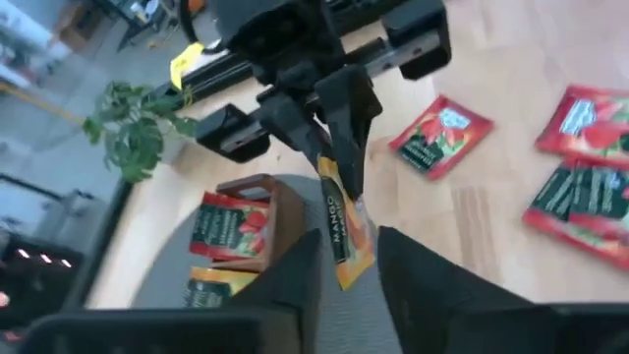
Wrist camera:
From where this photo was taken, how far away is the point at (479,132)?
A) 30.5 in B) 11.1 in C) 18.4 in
B)
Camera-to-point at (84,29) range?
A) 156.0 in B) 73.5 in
A)
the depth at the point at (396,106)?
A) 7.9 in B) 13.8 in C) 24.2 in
B)
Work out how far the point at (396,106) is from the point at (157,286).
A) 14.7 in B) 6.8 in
A)
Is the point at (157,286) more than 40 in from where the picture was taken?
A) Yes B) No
B)
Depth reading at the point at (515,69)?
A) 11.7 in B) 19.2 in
A)
